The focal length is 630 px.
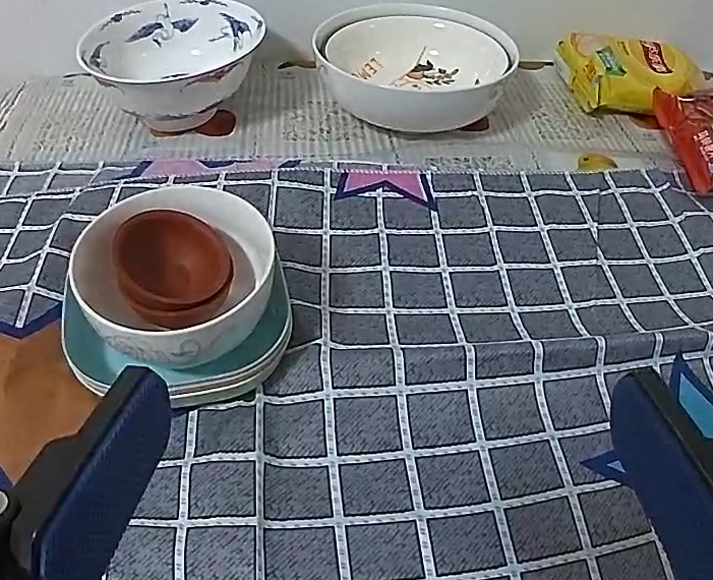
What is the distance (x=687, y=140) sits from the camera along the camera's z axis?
504mm

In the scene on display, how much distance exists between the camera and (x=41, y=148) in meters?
0.53

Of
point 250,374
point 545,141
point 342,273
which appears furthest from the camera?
point 545,141

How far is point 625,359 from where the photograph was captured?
1.237 ft

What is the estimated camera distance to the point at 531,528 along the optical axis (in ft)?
1.02

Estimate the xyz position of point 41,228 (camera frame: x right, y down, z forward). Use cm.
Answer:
(-24.7, -4.1, 44.5)

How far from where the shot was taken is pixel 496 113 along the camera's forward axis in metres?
0.59

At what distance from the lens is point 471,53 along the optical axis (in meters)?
0.60

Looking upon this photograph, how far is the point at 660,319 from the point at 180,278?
12.84 inches

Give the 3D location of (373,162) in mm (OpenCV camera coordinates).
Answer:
(14, -106, 515)

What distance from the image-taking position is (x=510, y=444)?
35.0 centimetres

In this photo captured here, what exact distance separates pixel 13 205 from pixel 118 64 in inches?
7.35

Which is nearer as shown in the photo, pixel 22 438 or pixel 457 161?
pixel 22 438

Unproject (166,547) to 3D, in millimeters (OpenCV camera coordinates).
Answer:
(-99, 136, 297)

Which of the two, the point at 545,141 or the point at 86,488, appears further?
the point at 545,141

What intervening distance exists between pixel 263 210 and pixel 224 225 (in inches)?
3.61

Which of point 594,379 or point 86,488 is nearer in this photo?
point 86,488

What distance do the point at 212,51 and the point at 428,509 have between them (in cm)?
48.8

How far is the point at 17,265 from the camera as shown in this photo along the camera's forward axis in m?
0.41

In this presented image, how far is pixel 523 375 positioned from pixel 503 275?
9.5cm

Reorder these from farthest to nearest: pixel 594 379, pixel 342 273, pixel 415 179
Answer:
pixel 415 179
pixel 342 273
pixel 594 379

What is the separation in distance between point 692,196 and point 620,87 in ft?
0.46

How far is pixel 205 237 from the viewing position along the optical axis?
14.87 inches
